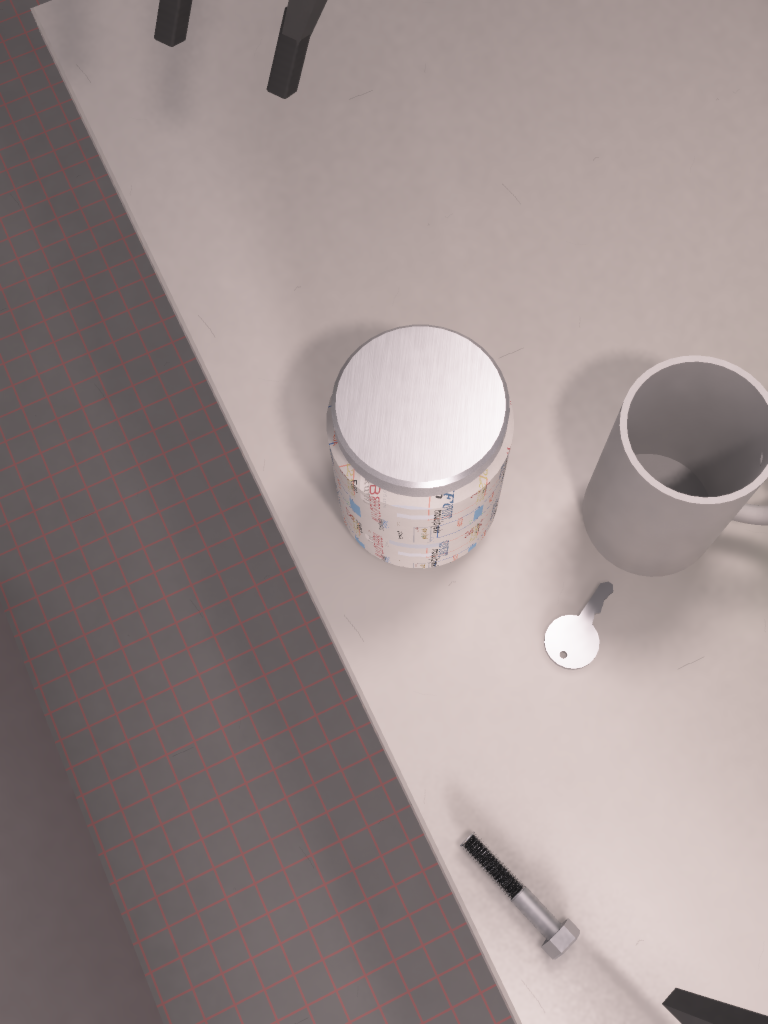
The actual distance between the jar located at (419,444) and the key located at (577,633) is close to 14.9 centimeters.
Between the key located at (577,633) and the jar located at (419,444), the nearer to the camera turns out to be the jar.
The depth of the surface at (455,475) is 47.8 centimeters.
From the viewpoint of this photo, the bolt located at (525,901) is 52.2 centimeters away.
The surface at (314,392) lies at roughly 62.0 centimeters from the camera.
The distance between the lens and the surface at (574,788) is 55.0 centimeters.
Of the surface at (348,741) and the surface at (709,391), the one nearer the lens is the surface at (709,391).
